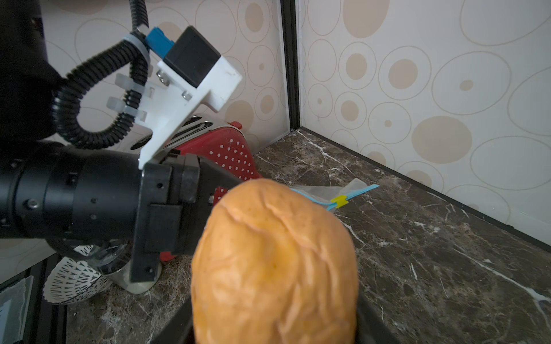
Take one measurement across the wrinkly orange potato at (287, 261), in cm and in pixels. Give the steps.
Actual span ≈ 5.8 cm
Edge pixels: (192, 261), (356, 261)
Apparent span = 356 - 192 = 164 px
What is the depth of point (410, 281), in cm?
32.3
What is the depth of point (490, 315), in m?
0.28
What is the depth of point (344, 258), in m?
0.07
